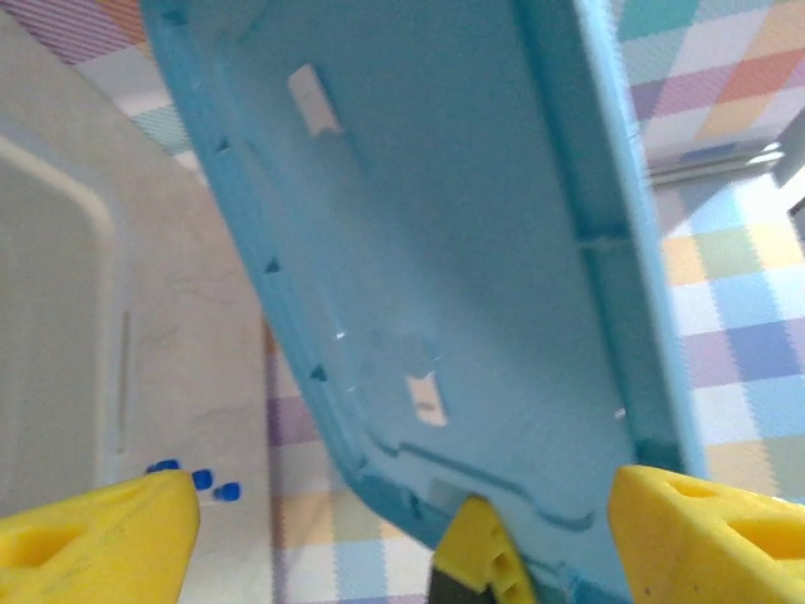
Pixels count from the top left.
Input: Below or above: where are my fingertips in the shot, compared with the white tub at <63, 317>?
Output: In the shot, the fingertips are below the white tub at <63, 317>.
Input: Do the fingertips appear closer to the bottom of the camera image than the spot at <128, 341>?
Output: Yes.
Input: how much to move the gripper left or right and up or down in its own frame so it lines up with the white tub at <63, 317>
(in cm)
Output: Go 20.1 cm to the left and 6.5 cm down.
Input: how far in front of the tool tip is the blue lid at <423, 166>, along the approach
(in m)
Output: Around 0.102 m to go.
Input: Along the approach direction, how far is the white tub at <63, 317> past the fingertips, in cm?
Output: About 19.5 cm, forward only.
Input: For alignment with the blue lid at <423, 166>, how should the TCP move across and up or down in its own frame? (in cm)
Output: The sideways and vertical offset from the gripper's axis to the blue lid at <423, 166> is 0.9 cm to the right and 4.1 cm up.
